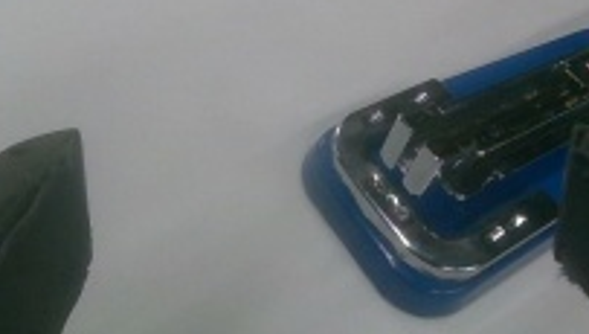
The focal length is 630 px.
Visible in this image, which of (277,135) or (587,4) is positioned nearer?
(277,135)

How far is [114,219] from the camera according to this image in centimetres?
16.1

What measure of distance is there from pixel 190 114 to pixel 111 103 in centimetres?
2.3

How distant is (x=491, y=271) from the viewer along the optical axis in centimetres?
16.3

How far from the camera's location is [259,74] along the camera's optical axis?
0.656ft

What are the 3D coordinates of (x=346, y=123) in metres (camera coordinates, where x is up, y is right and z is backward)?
(0.012, 0.014, -0.172)

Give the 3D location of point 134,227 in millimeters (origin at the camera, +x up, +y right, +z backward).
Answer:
(-15, -41, -161)

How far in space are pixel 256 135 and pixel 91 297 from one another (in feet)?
0.216

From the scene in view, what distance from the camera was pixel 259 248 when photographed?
165 mm

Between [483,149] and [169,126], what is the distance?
0.282 ft

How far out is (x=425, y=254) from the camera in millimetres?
156

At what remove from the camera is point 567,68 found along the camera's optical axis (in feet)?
0.608

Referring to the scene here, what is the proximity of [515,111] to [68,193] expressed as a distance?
0.408 ft

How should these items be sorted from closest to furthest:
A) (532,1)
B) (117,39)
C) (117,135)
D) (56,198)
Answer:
(56,198)
(117,135)
(117,39)
(532,1)

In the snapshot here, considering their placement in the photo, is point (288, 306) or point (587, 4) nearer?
point (288, 306)

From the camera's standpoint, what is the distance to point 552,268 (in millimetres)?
180

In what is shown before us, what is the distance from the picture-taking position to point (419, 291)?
0.158m

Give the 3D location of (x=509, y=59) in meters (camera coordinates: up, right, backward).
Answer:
(0.036, 0.072, -0.214)

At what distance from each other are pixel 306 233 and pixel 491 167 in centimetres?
5.1

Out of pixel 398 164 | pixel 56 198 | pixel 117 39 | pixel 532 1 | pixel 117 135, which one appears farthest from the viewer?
pixel 532 1

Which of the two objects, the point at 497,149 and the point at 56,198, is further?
the point at 497,149

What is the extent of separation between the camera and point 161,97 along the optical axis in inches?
7.33

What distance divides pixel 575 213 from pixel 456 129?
0.212 feet
